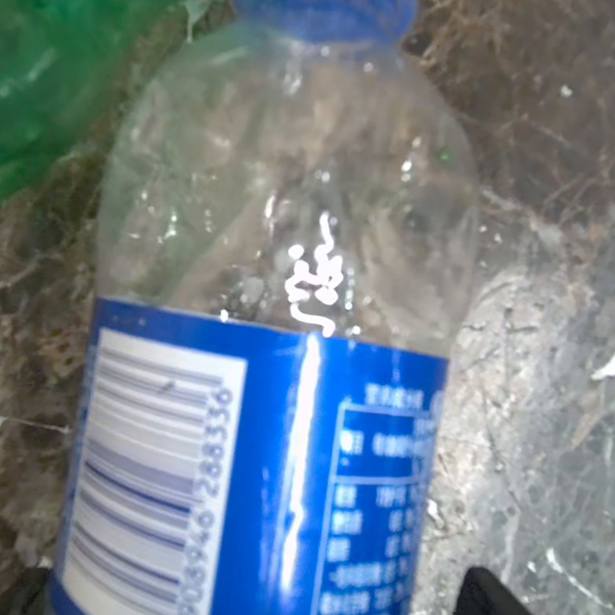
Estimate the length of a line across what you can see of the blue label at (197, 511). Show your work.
Physical size ≈ 4.7 cm
Endpoints: (68, 492), (417, 546)
Apparent size = √((417 - 68)² + (546 - 492)²) = 353 px
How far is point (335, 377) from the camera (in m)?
0.06
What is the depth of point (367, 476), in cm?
6.3
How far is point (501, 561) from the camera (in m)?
0.12
